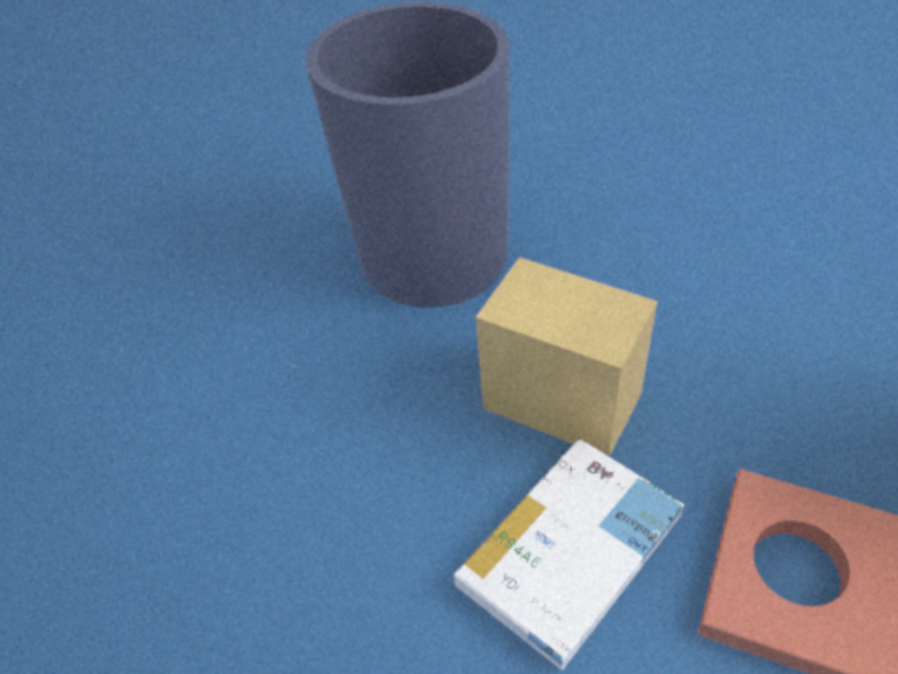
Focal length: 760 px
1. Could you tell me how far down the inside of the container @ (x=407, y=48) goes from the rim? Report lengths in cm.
9.1
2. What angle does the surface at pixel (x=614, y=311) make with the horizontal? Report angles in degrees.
0
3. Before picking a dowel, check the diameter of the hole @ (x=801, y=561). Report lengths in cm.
2.8
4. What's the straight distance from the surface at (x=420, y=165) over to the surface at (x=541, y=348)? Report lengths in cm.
7.8
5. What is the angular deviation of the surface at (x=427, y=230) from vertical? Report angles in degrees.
2
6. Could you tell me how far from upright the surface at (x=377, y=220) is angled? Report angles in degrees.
2
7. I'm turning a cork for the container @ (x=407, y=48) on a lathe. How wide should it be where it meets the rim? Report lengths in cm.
6.3
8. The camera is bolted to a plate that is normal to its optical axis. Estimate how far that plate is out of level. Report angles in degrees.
43
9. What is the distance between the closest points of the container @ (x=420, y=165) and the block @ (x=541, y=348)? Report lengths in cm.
3.4
